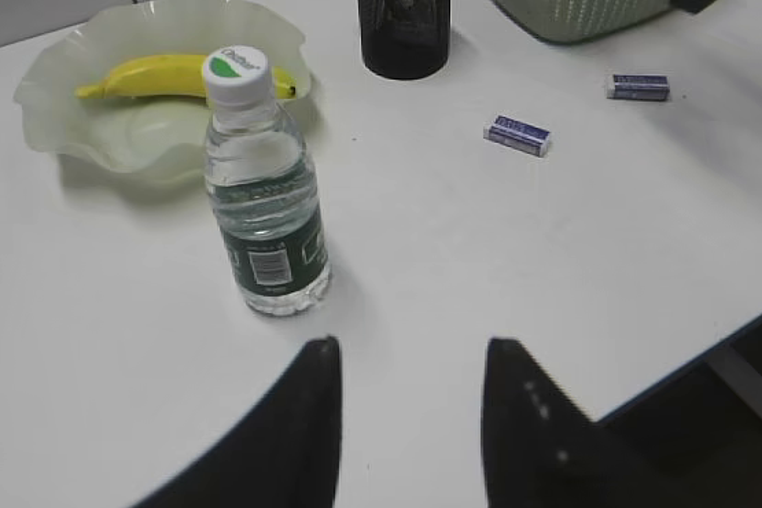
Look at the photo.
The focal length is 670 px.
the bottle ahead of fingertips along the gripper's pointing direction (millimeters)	212
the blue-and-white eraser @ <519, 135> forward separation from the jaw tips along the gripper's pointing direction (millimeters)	397
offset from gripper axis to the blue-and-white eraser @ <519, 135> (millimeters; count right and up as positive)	(88, -59)
